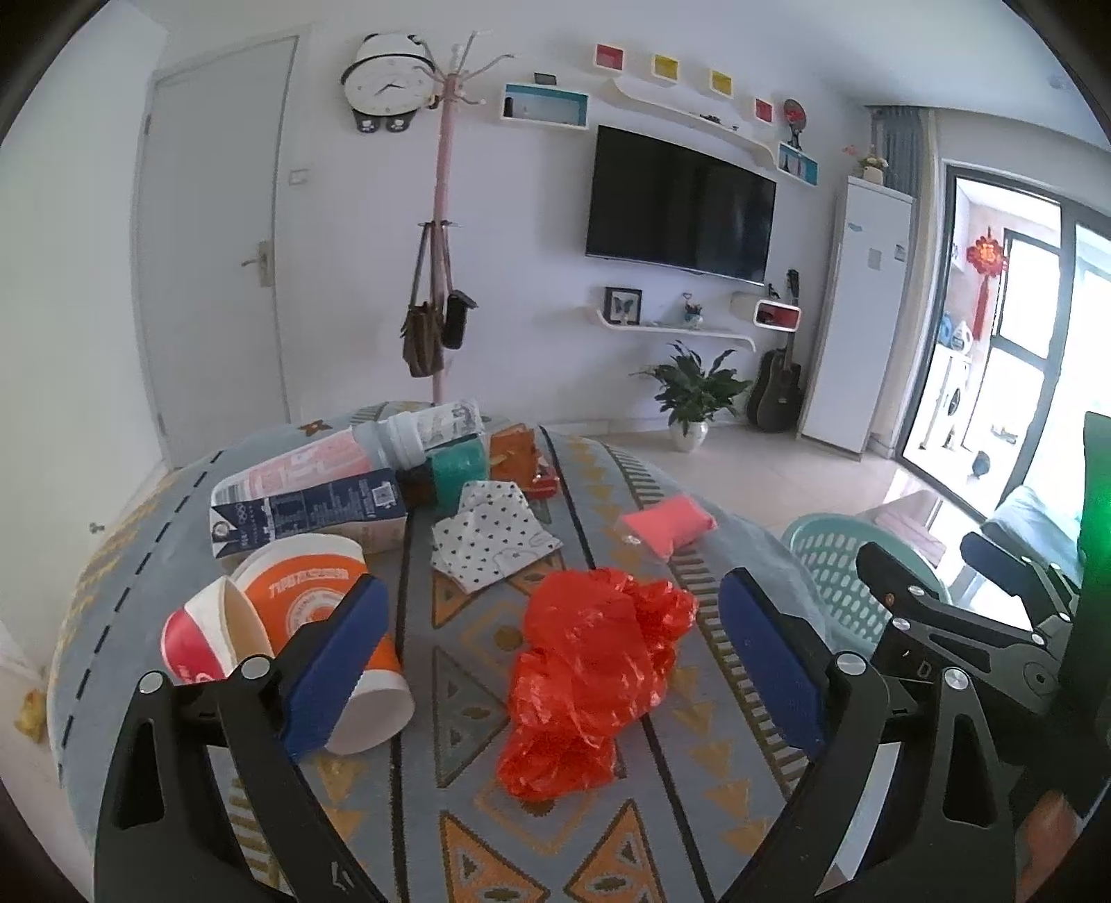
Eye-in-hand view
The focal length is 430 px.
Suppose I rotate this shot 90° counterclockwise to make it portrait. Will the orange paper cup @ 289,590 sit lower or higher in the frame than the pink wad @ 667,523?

Lower

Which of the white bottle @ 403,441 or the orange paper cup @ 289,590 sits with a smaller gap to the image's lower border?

The orange paper cup

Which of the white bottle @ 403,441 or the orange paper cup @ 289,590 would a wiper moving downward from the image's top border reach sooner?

The white bottle

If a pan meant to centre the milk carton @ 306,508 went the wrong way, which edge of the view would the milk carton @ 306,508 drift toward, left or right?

Left

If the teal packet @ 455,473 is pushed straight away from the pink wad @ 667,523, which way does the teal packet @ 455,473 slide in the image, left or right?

Left

